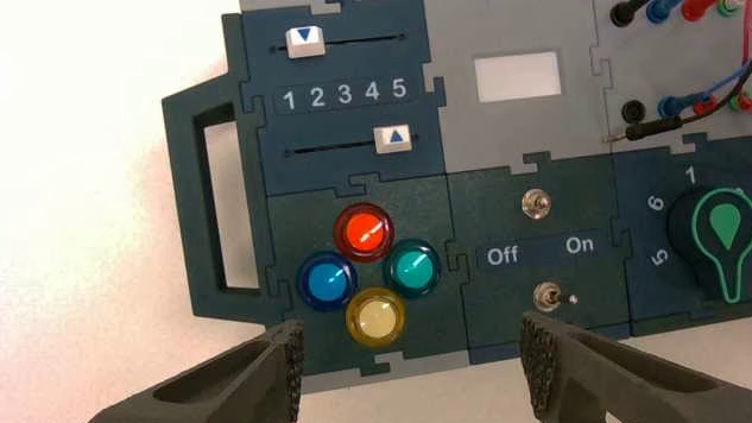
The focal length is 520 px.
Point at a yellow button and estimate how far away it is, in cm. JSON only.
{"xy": [377, 317], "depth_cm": 26.7}
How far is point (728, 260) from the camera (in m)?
0.29
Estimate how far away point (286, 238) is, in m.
0.28
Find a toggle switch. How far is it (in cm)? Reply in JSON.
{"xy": [549, 298], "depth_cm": 29.4}
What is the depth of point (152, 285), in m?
0.34
